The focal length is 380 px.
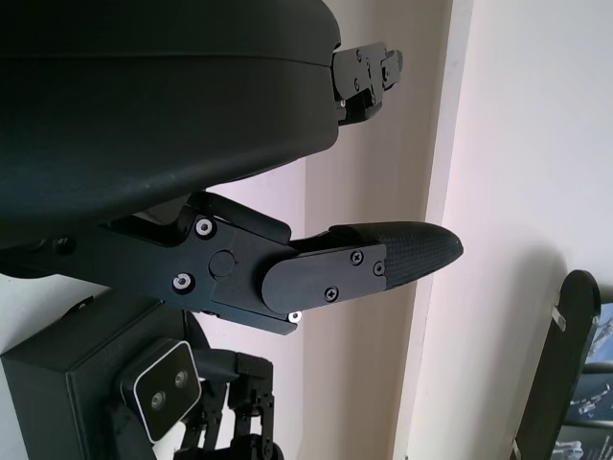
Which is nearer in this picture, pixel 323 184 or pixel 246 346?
pixel 246 346

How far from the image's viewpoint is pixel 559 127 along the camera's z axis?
0.565m

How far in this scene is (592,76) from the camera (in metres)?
0.539

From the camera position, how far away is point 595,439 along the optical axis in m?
0.690

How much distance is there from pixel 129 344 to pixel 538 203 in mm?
634

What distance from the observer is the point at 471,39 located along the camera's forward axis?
0.546m

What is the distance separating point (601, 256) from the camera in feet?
2.013

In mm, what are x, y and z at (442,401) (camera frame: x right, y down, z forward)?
(272, 349, 744)

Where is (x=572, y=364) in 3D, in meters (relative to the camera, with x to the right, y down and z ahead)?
(0.441, 0.229, 0.615)

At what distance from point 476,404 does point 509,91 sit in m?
0.585

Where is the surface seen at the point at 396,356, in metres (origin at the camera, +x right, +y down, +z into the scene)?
(0.148, 0.215, 0.613)

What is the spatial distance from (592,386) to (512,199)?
37.8 cm

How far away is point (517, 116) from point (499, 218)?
0.531ft

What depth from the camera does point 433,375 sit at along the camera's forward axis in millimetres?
728

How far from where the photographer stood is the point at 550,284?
641mm

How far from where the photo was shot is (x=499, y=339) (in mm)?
686

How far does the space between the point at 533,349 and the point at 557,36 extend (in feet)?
1.713

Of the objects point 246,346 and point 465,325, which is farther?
point 465,325

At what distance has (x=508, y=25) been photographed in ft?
1.752

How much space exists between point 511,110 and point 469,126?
0.209 feet
